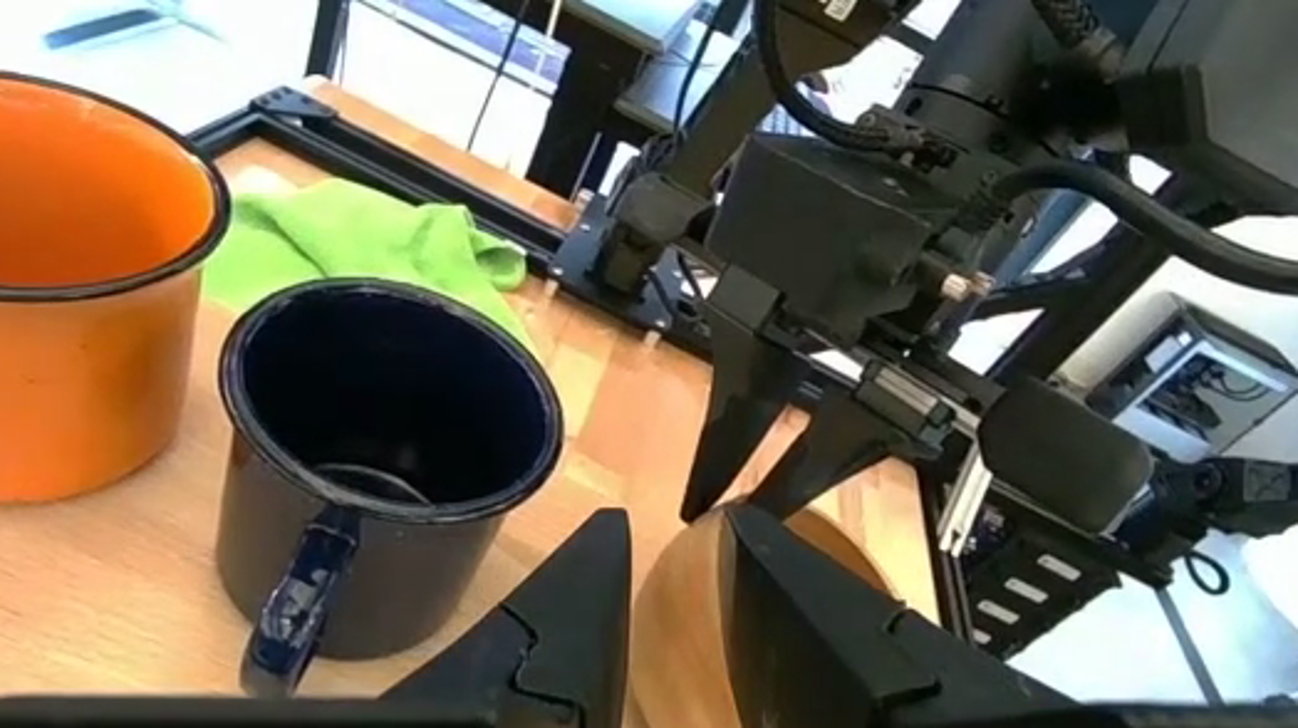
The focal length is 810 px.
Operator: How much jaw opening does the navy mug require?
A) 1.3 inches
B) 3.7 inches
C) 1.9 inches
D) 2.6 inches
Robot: B)
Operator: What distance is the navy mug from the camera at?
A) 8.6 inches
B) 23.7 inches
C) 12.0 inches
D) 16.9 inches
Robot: C)
